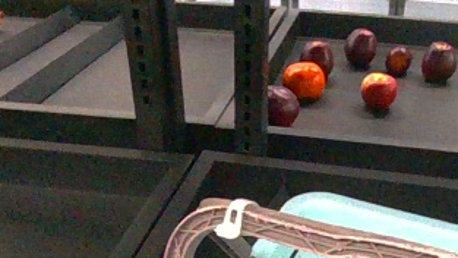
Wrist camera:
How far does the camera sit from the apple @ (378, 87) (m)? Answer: Its depth is about 1.204 metres.
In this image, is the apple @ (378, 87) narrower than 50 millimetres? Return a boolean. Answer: False
